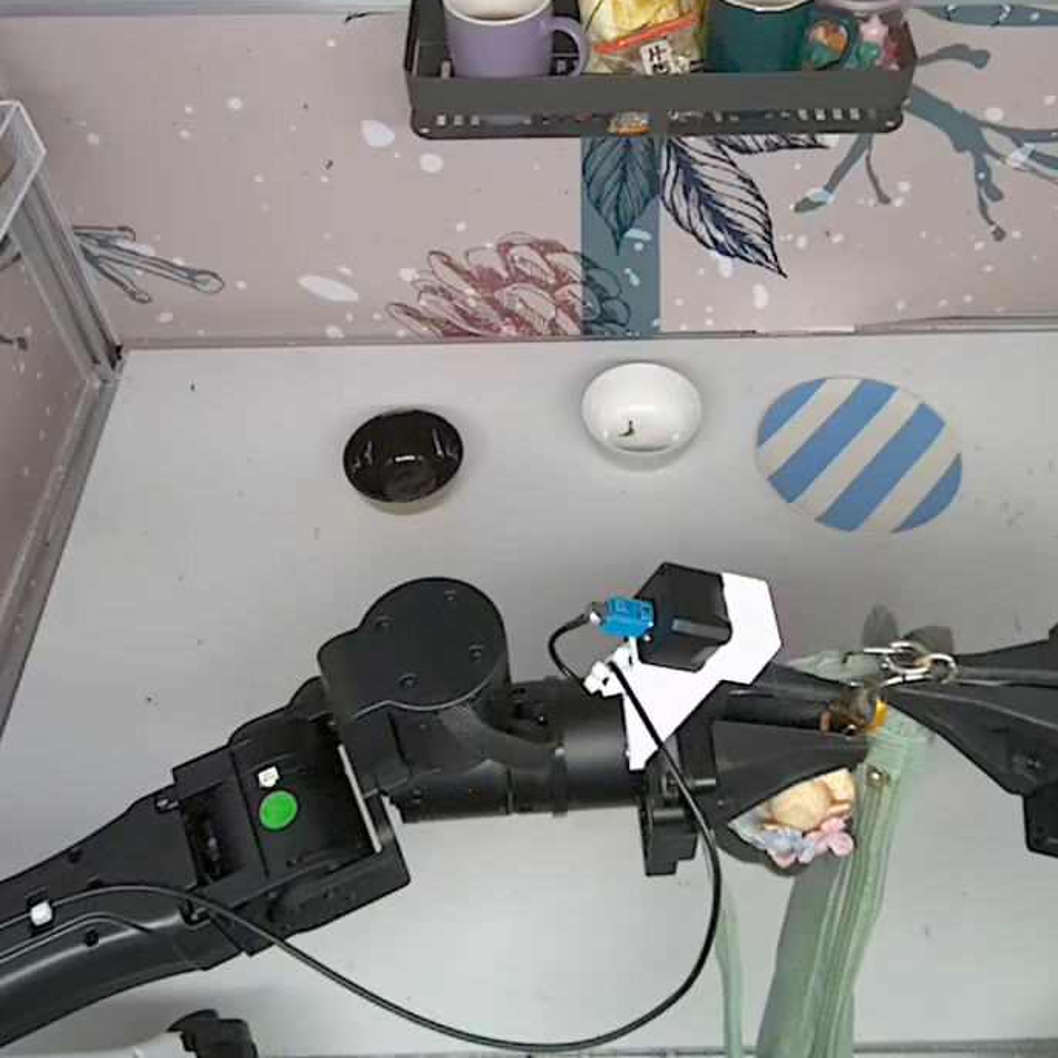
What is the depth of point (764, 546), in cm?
107.5
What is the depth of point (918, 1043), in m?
0.808
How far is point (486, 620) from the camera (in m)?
0.428
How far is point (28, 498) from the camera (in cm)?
115.3
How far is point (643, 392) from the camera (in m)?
1.125
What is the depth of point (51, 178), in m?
1.107
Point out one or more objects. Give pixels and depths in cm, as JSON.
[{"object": "blue striped plate", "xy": [856, 454], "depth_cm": 112.9}, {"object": "green mug", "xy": [762, 14], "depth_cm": 80.8}, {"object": "purple mug", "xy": [500, 23], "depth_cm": 82.1}, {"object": "black glazed bowl", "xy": [403, 461], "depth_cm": 108.3}, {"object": "white ceramic bowl", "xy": [642, 415], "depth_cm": 113.7}]
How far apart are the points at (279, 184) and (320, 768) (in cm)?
79.4
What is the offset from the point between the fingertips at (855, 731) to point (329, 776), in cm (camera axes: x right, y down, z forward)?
-22.8, 1.0, -3.3
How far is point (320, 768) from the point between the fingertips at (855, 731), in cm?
23.5
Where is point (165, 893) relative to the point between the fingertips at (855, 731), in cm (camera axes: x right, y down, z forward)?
-28.3, 4.4, -7.0
